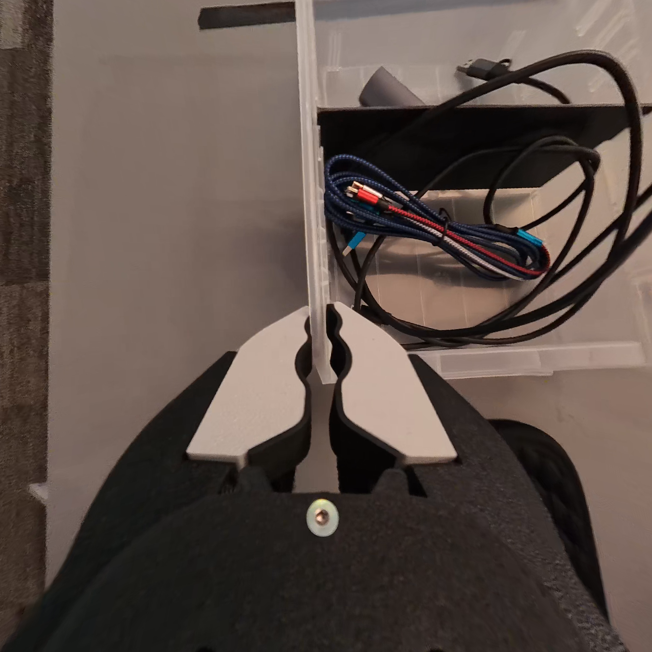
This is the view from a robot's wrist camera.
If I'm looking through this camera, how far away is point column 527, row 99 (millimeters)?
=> Somewhere near 237 mm.
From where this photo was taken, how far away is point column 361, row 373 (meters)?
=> 0.087 m or so.
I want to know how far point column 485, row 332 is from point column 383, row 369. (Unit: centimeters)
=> That's roughly 13.9 cm.
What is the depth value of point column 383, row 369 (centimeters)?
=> The depth is 8.9 cm.
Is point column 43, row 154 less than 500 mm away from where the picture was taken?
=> no
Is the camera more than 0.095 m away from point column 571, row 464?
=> yes
